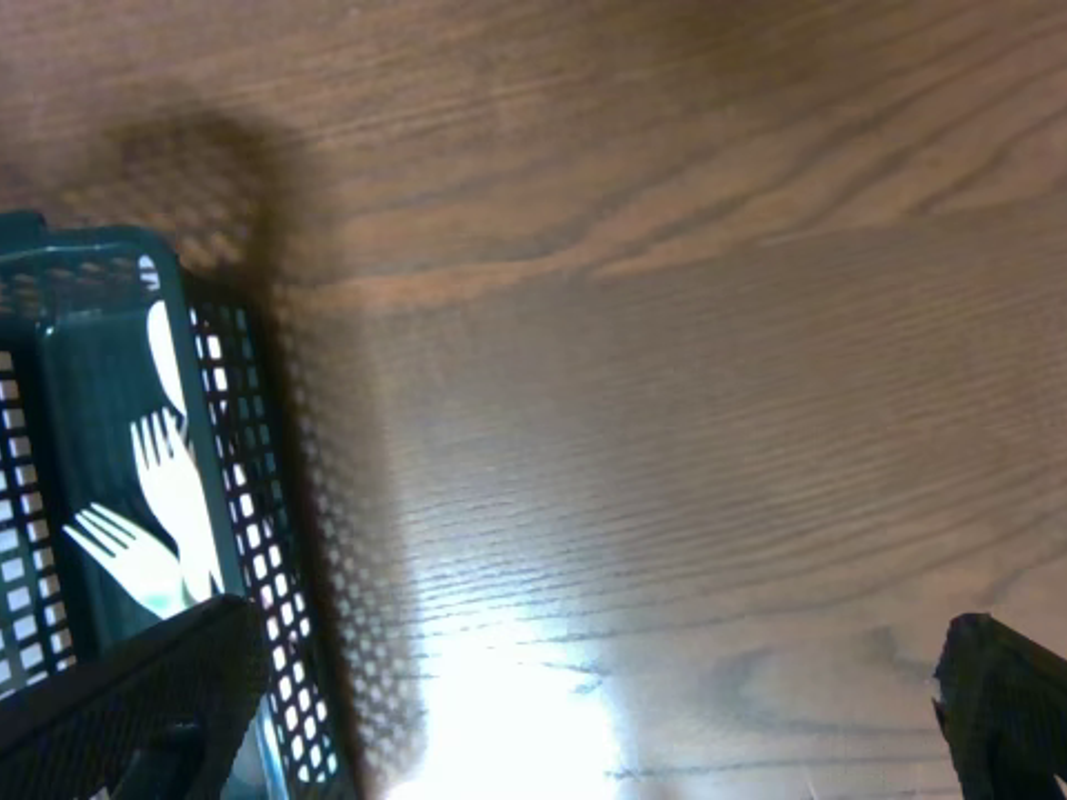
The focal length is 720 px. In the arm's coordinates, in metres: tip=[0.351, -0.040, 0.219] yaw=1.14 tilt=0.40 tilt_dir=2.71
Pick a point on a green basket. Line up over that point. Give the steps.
Green basket: at (27, 385)
Going straight down, the gripper lands at: (597, 459)
Offset right in the image ≈ -0.249 m
Offset up in the image ≈ 0.031 m
Image right, in the arm's axes = (cos(yaw), sin(yaw)) = (cos(1.14), sin(1.14)) = (0.418, 0.909)
Image up, in the arm's axes = (-sin(yaw), cos(yaw)) = (-0.909, 0.418)
Move = offset right × image right + offset up × image up = -0.249 × (0.418, 0.909) + 0.031 × (-0.909, 0.418) = (-0.132, -0.213) m
Goal = tip + move = (0.351, -0.040) + (-0.132, -0.213) = (0.219, -0.253) m
Distance to move = √((-0.132)² + (-0.213)²) = 0.251 m
Lined up already (within 0.02 m)? 0.251 ≥ 0.02, so no
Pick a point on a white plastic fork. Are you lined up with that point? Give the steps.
White plastic fork: at (130, 554)
Going straight down, the gripper lands at: (597, 459)
Offset right in the image ≈ -0.205 m
Offset up in the image ≈ -0.042 m
Image right, in the arm's axes = (cos(yaw), sin(yaw)) = (cos(1.14), sin(1.14)) = (0.418, 0.909)
Image up, in the arm's axes = (-sin(yaw), cos(yaw)) = (-0.909, 0.418)
Move = offset right × image right + offset up × image up = -0.205 × (0.418, 0.909) + (-0.042) × (-0.909, 0.418) = (-0.048, -0.204) m
Goal = tip + move = (0.351, -0.040) + (-0.048, -0.204) = (0.303, -0.244) m
Distance to move = √((-0.048)² + (-0.204)²) = 0.210 m
Lined up (within 0.02 m)? 0.210 ≥ 0.02, so no
